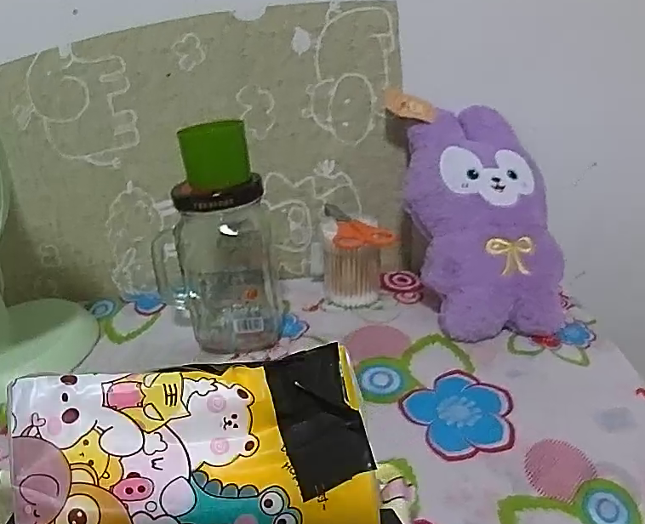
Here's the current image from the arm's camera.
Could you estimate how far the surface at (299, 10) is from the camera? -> 18.3 in
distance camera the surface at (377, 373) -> 15.7 in
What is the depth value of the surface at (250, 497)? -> 3.6 in
